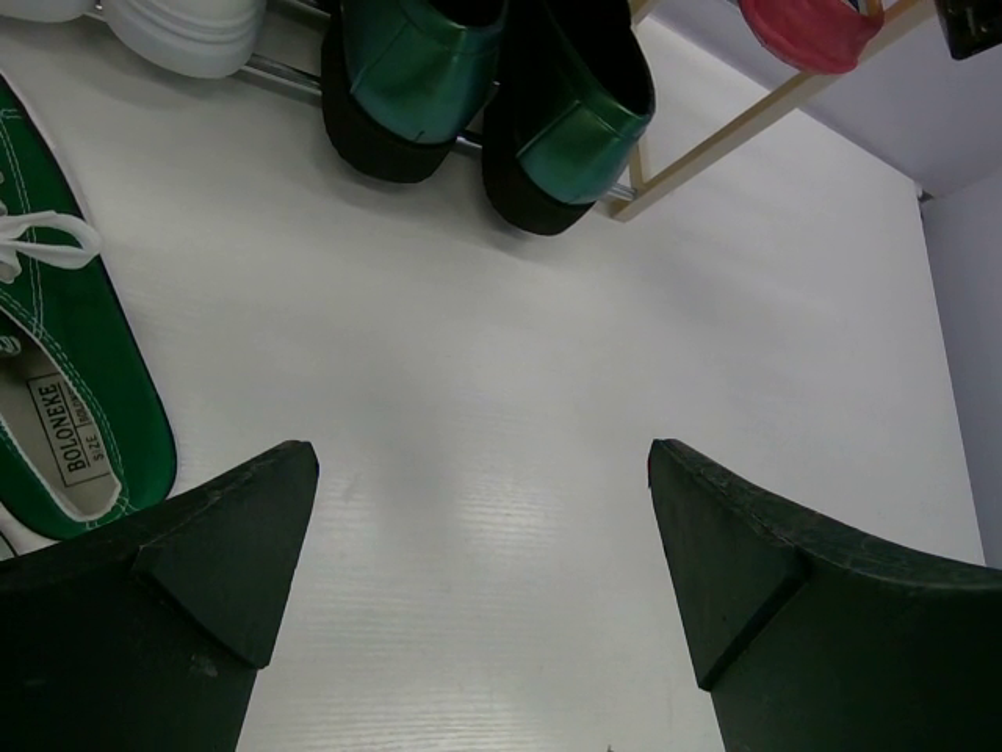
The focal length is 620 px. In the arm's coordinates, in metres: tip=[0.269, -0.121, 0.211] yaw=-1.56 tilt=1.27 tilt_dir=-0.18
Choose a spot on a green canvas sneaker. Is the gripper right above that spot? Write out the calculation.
Green canvas sneaker: at (88, 458)
Spot straight below the gripper: (296, 527)
Gap right in the image ~ -0.095 m
Gap up in the image ~ 0.023 m
Image right, in the arm's axes = (cos(yaw), sin(yaw)) = (cos(-1.56), sin(-1.56)) = (0.011, -1.000)
Image up, in the arm's axes = (-sin(yaw), cos(yaw)) = (1.000, 0.011)
Move = gap right * image right + gap up * image up = -0.095 * (0.011, -1.000) + 0.023 * (1.000, 0.011) = (0.022, 0.095) m
Target = tip + move = (0.269, -0.121) + (0.022, 0.095) = (0.291, -0.026) m
Distance to move = sqrt(0.022**2 + 0.095**2) = 0.098 m
Lined up (within 0.02 m)? 0.098 >= 0.02, so no
